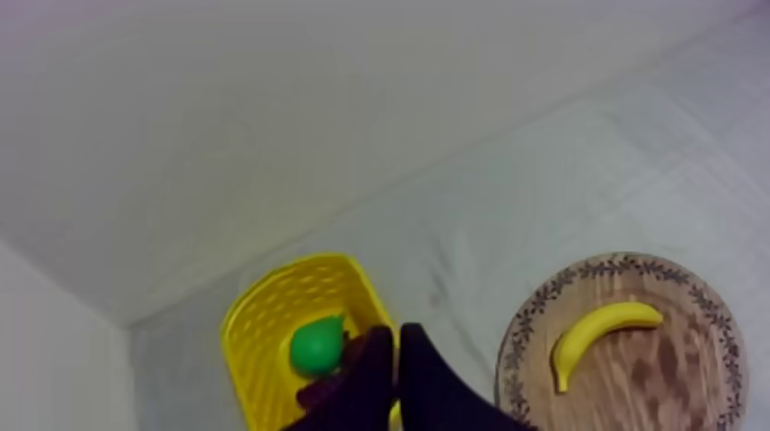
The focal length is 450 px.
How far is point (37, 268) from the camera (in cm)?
51.7
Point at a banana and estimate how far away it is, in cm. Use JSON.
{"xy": [589, 328], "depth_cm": 47.6}
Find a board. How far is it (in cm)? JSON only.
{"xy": [676, 371], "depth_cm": 42.2}
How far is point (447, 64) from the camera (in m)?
0.577
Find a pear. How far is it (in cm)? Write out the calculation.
Location: (316, 345)
Edge pixels: (313, 321), (324, 377)
Apparent size = √((324 − 313)² + (377 − 321)²) = 57 px
Actual size ≈ 7.4 cm
Distance = focal length × actual size ÷ apparent size = 450 × 7.4 ÷ 57 = 58.4 cm
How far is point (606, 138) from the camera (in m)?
0.661
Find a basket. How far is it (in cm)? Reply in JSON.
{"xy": [265, 328], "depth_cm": 54.0}
